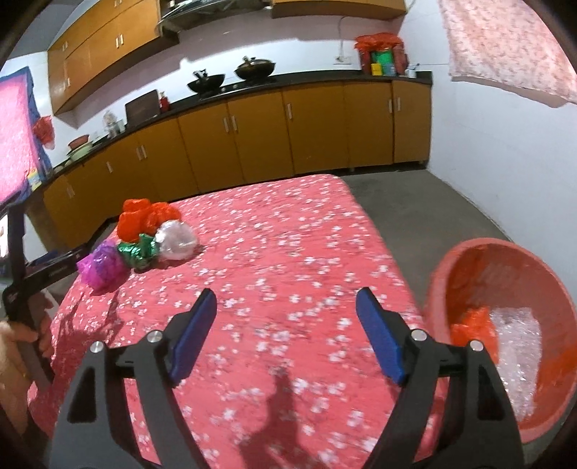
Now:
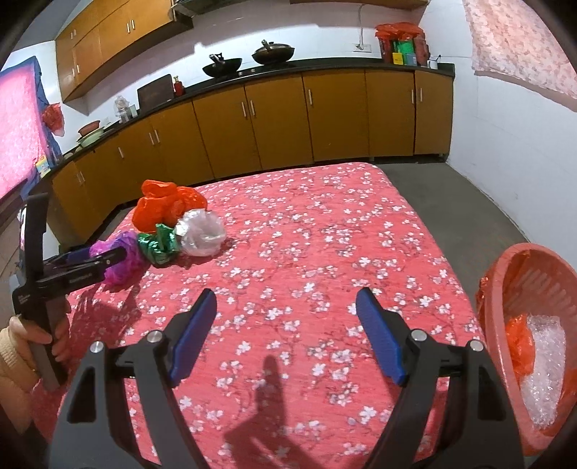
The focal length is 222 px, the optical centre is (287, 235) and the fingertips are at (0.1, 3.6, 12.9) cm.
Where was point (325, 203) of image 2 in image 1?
[284, 212]
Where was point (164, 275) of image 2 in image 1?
[146, 277]
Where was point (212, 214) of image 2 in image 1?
[185, 224]
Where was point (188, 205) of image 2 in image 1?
[160, 216]
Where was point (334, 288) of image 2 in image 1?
[280, 282]
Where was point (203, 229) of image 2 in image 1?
[178, 237]
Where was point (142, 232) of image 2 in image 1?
[125, 241]
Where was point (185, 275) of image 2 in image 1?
[164, 276]
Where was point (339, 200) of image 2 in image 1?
[296, 209]
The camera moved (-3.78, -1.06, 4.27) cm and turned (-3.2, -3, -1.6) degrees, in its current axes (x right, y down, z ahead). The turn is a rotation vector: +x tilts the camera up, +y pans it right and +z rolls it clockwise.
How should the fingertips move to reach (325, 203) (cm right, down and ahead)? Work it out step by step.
In image 1: (284, 212)
Lens distortion: small
Without the rotation = (284, 212) rotated by (3.2, 3, 1.6) degrees = (296, 199)
Disparity in x = 296 − 325 = -29 px
Pixels from centre = 296 − 287 = 9 px
Depth = (focal length × move right − pixels from centre × move ahead) / disparity = (222 × (-3.78) − 9 × 4.27) / (-29) = (-839.16 − 38.43) / (-29) = -877.59 / (-29) = 30.3 cm
Right of the camera ≈ 5.4 cm
Down from the camera ≈ -4.5 cm
Offset = (right, down, depth) − fingertips = (5.4, -4.5, 30.3) − (0.1, 3.6, 12.9) = (5.3, -8.1, 17.4) cm
Is that point where the fingertips would close? no
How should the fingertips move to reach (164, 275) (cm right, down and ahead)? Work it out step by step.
In image 1: (146, 277)
Lens distortion: large, but it has little effect on this depth
Without the rotation = (146, 277) rotated by (3.2, 3, 1.6) degrees = (162, 260)
Disparity in y = 260 − 275 = -15 px
Pixels from centre = 260 − 235 = 25 px
Depth = (focal length × move down − pixels from centre × move ahead) / disparity = (222 × (-1.06) − 25 × 4.27) / (-15) = (-235.32 − 106.75) / (-15) = -342.07 / (-15) = 22.8 cm
Right of the camera ≈ -14.4 cm
Down from the camera ≈ 4.7 cm
Offset = (right, down, depth) − fingertips = (-14.4, 4.7, 22.8) − (0.1, 3.6, 12.9) = (-14.5, 1.1, 9.9) cm
Is that point where the fingertips would close? no
